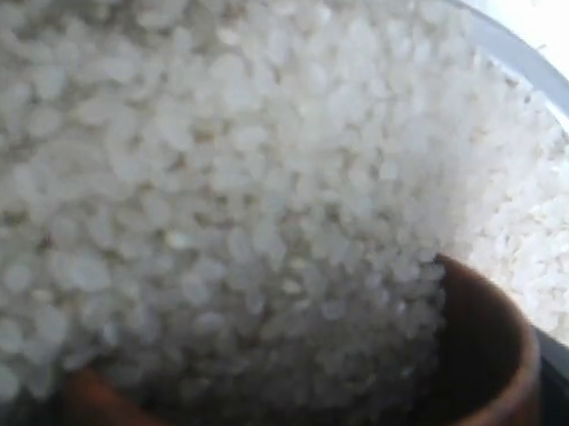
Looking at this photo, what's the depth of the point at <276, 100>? 0.090 m or so.
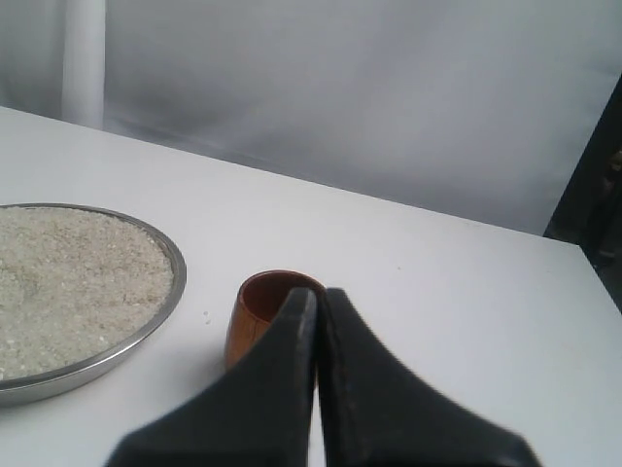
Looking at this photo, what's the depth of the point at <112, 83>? 0.864 m or so.
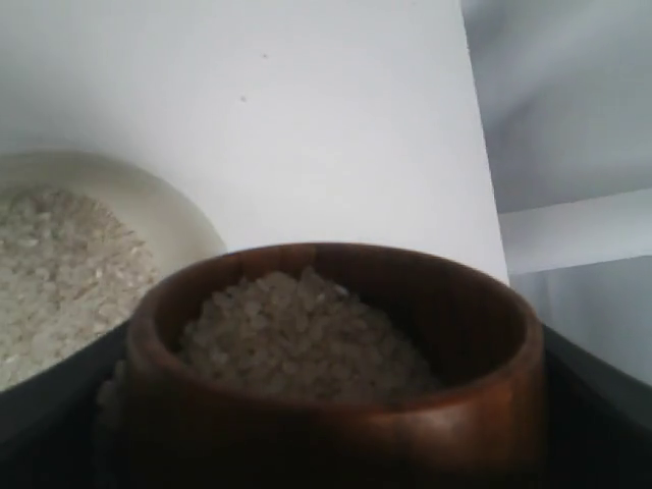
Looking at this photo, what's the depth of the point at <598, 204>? 0.502 m or so.
